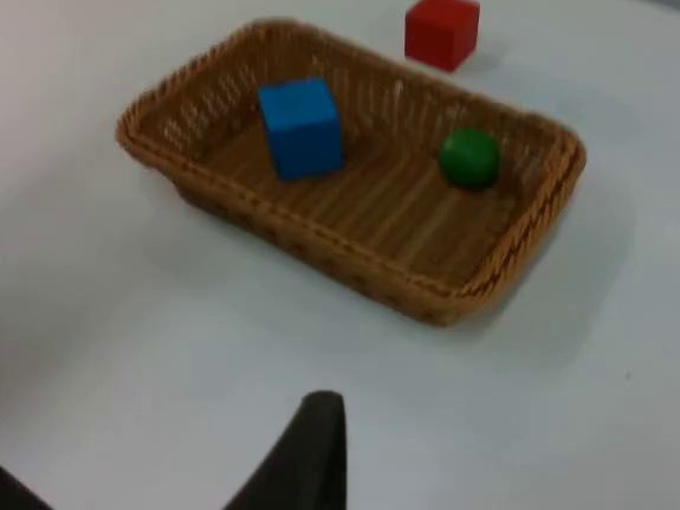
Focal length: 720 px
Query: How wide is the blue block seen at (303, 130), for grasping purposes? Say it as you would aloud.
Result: fifty-one millimetres
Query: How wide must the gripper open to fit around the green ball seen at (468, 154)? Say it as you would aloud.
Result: forty-three millimetres
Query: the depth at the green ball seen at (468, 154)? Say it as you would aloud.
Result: five hundred eight millimetres
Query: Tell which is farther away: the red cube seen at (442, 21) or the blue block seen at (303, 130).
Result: the red cube
